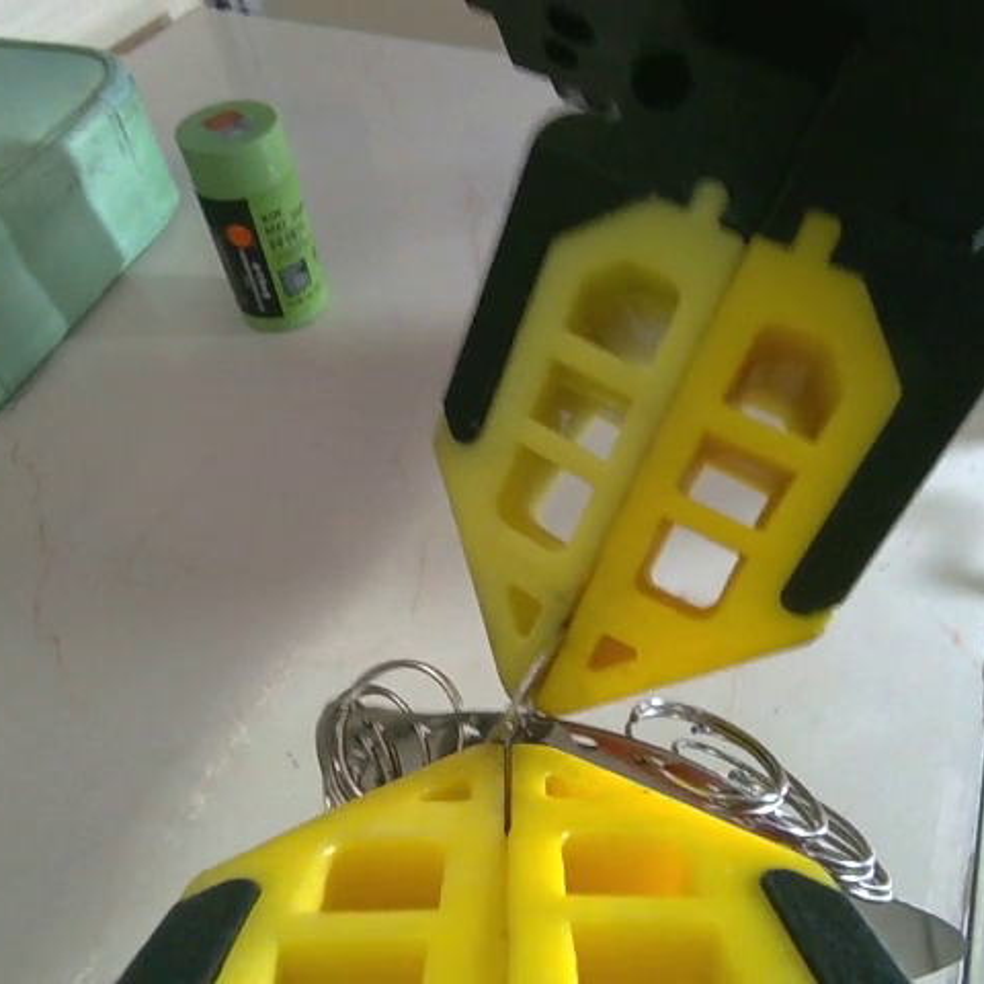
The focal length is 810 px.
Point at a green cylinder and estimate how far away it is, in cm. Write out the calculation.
Pixel: (234, 148)
Opposite edges: (217, 103), (301, 325)
Apparent span = √((301 - 217)² + (325 - 103)²) = 237 px
True span ≈ 11.5 cm
Depth = focal length · true span / apparent span = 810 · 11.5 / 237 = 39.3 cm
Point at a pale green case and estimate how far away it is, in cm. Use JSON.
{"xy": [7, 183], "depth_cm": 39.8}
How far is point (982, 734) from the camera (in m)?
0.288
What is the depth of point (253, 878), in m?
0.066
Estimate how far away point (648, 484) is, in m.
0.088
